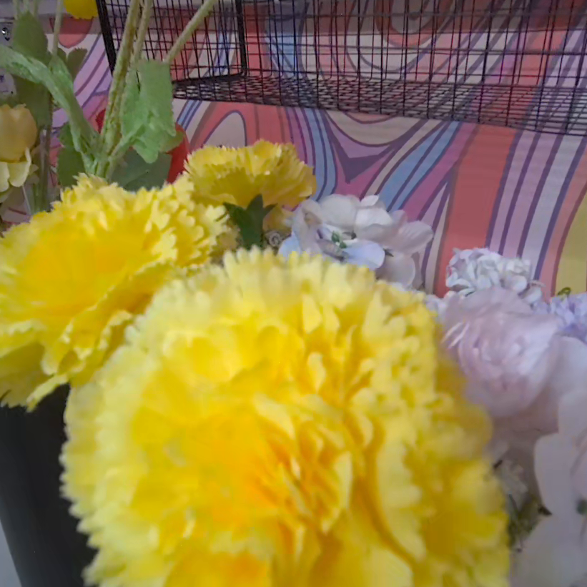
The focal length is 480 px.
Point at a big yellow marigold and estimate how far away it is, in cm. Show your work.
Pixel: (262, 169)
Endpoints: (191, 153), (310, 196)
Apparent span = √((310 − 191)² + (196 − 153)²) = 127 px
Actual span ≈ 6.3 cm
Depth = focal length × actual span / apparent span = 480 × 6.3 / 127 = 23.8 cm
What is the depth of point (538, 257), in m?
0.427
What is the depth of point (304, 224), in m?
0.245
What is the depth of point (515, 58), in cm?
38.1
